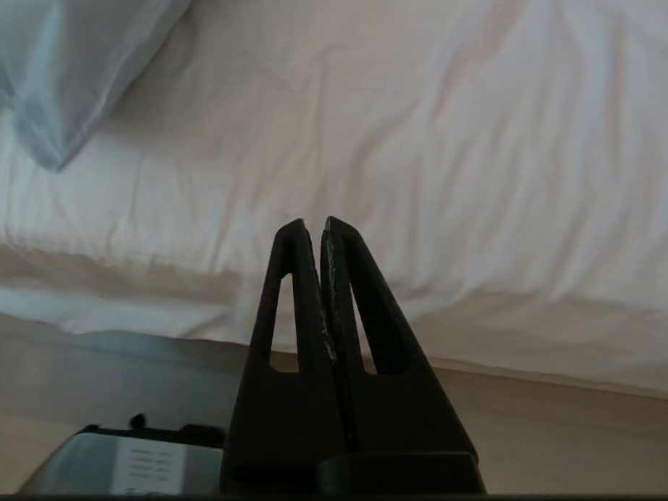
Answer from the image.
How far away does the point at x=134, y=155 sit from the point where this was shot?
Estimated at 36.6 centimetres.
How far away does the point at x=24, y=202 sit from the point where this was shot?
Estimated at 38.3 centimetres.
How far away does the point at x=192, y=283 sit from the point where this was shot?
Estimated at 40.0 centimetres.
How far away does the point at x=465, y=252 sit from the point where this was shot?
Estimated at 32.9 centimetres.
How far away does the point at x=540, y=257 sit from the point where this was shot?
Estimated at 32.1 centimetres.
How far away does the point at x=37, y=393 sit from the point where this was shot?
Estimated at 95.0 centimetres.
